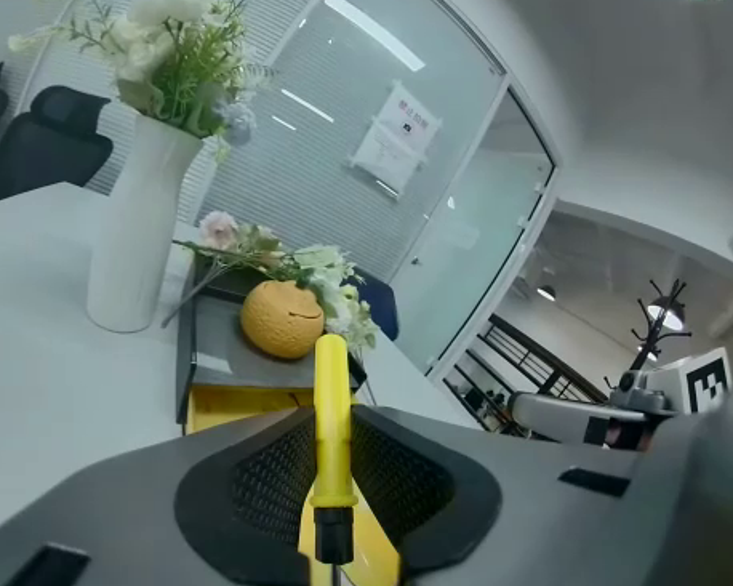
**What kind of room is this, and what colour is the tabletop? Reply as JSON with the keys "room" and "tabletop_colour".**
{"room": "office", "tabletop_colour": "white"}

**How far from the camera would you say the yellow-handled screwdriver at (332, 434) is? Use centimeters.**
10.9 centimeters

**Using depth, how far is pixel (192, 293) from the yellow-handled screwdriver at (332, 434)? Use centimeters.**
21.4 centimeters

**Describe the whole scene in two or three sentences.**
A gripper with dark, textured fingers holds a yellow-handled tool in front of a white table in an office. On the table are a white vase of flowers and a dark tray-like object with a round orange item and more flowers on or beside it. Behind them are glass partitions with a paper notice, a dark chair, and part of a robot arm off to the right.

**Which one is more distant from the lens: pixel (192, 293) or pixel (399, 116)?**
Pixel (399, 116)

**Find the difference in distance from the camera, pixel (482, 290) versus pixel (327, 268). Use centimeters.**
163.0 centimeters

